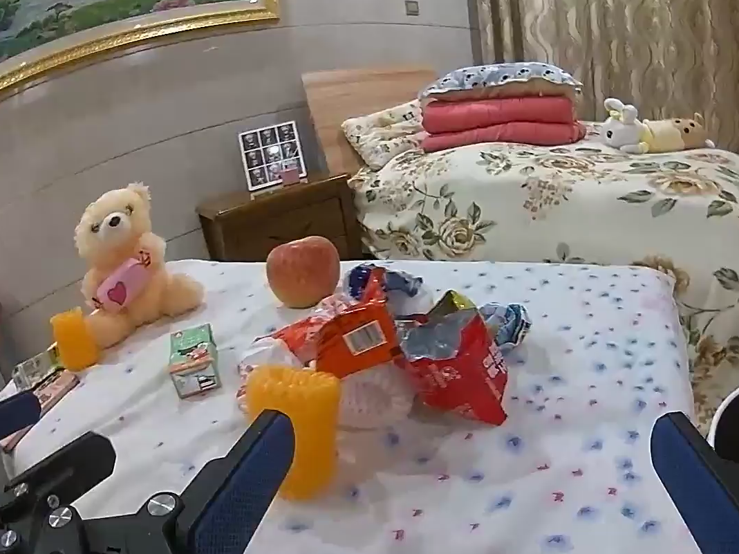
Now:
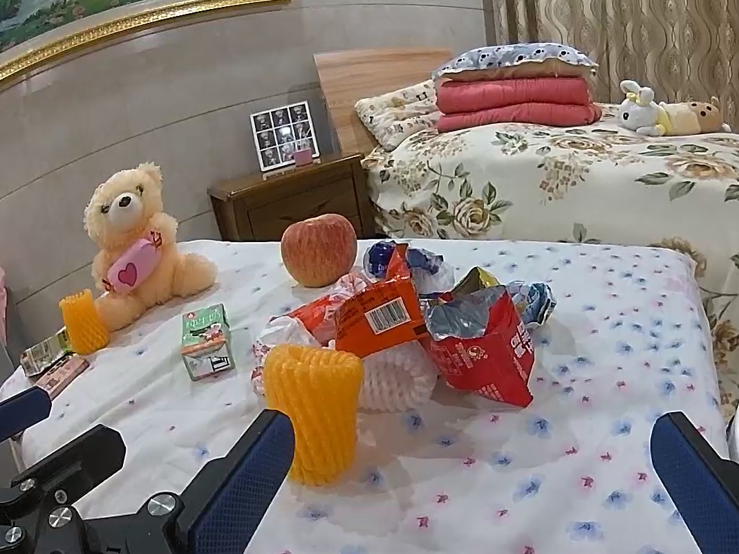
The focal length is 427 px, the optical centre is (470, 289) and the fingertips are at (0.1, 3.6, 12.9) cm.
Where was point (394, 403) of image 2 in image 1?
[372, 421]
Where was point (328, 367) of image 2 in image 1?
[307, 387]
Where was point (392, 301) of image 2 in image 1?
[369, 324]
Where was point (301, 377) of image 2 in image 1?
[281, 396]
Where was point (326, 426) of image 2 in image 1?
[306, 443]
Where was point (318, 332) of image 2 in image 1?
[300, 352]
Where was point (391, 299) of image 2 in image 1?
[368, 321]
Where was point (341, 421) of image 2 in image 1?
[321, 438]
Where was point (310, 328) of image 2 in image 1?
[293, 349]
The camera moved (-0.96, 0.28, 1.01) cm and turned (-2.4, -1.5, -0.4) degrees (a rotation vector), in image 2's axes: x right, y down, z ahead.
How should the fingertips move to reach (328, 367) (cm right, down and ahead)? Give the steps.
Match in image 1: (307, 387)
Lens distortion: small
Without the rotation = (307, 387) rotated by (2.4, 1.5, 0.4) degrees = (320, 366)
Parallax in x = 320 - 328 = -8 px, too small to triangulate
Estimated depth ~ 21.9 cm
Right of the camera ~ -7.7 cm
Down from the camera ~ 4.2 cm
From the fingertips = (right, down, depth) - fingertips = (-7.7, 4.2, 21.9) - (0.1, 3.6, 12.9) = (-7.8, 0.6, 9.0) cm
If I closed now, would that point be between the fingertips? no
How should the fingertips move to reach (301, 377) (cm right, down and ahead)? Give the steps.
Match in image 1: (281, 396)
Lens distortion: too large to triangulate
Estimated depth ~ 21.5 cm
Right of the camera ~ -9.2 cm
Down from the camera ~ 4.7 cm
From the fingertips = (right, down, depth) - fingertips = (-9.2, 4.7, 21.5) - (0.1, 3.6, 12.9) = (-9.3, 1.1, 8.6) cm
If I closed now, would that point be between the fingertips? no
